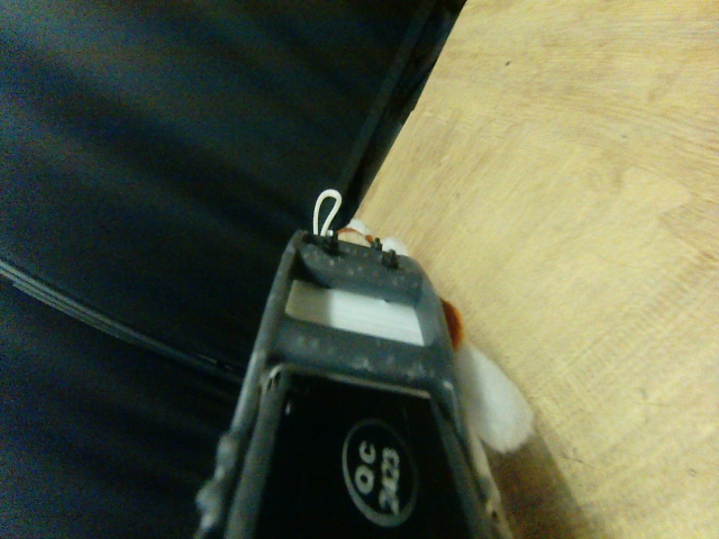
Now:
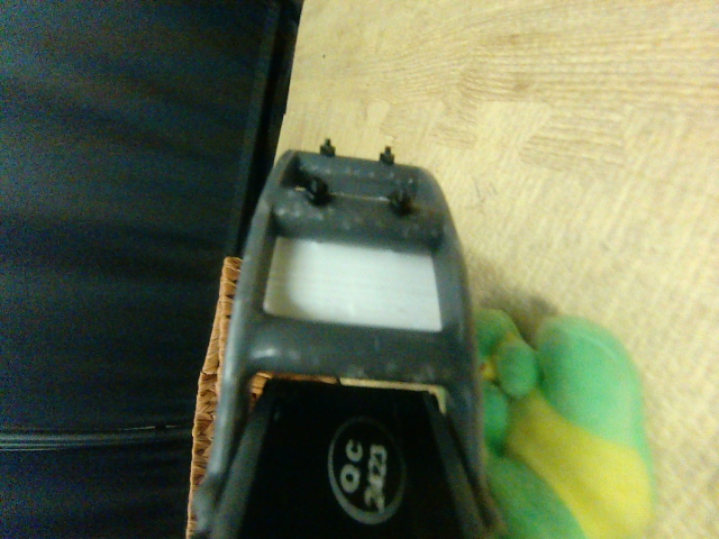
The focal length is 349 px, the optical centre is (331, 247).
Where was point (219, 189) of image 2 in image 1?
[321, 170]
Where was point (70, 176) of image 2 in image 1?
[177, 124]
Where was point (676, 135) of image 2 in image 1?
out of view
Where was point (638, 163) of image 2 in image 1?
out of view
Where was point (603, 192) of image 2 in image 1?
out of view
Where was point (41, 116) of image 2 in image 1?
[161, 50]
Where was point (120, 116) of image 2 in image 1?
[243, 68]
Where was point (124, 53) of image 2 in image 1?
out of view
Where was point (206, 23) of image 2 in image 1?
out of view
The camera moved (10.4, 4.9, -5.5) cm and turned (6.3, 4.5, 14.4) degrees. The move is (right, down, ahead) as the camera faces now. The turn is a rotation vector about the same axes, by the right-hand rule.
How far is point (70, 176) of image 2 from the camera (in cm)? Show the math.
Match in image 1: (177, 124)
Lens distortion: too large to triangulate
Depth ≈ 48.8 cm
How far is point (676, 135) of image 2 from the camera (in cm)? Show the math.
Match in image 1: out of view, so can't triangulate
Depth ≈ 8.3 cm
